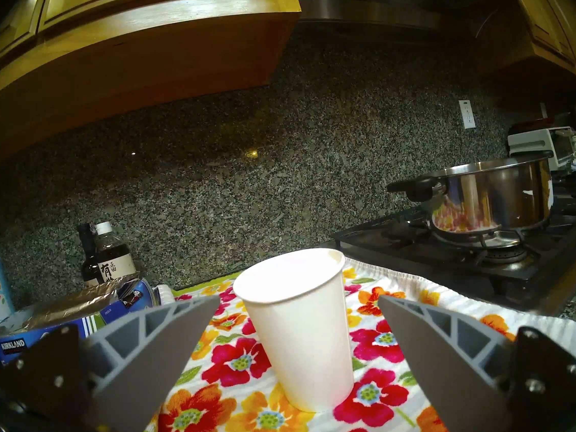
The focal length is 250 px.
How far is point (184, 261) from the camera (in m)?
0.604
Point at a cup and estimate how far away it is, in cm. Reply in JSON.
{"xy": [300, 331], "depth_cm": 15.0}
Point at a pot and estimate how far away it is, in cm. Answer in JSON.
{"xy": [493, 194], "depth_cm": 27.3}
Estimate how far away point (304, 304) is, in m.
0.145
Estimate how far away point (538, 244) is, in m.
0.270
